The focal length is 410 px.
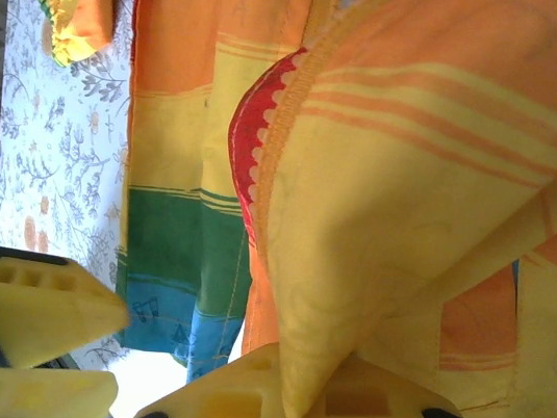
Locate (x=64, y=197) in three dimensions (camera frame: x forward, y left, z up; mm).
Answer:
(369, 193, 11)

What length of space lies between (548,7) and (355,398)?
68 mm

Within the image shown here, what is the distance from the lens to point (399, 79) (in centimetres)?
6.2

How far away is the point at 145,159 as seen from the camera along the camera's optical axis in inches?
9.33

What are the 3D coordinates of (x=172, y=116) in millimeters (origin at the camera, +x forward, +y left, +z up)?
(234, 61, 53)

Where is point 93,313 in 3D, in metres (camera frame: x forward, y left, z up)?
(0.180, 0.082, -0.046)

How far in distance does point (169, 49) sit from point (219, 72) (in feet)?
0.347

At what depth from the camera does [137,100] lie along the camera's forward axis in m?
0.236

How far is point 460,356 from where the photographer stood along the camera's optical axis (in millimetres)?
113

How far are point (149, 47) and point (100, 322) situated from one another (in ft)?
0.497

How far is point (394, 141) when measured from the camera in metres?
0.060

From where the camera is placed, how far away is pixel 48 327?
17.9 cm

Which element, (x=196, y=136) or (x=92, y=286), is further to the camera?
(x=196, y=136)

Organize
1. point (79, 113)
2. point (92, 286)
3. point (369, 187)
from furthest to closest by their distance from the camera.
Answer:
point (79, 113)
point (92, 286)
point (369, 187)

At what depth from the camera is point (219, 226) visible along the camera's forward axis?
15.8 cm

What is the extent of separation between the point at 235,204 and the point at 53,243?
1.010 ft

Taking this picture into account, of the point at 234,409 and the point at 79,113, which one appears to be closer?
the point at 234,409

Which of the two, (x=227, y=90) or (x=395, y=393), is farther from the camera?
(x=227, y=90)

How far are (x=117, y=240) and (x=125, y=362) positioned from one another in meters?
0.089

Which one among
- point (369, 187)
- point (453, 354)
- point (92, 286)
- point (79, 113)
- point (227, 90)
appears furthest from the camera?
point (79, 113)

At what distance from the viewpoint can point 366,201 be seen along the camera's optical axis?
63 mm

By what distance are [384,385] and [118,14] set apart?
1.020 feet

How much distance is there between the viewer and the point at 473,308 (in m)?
0.112
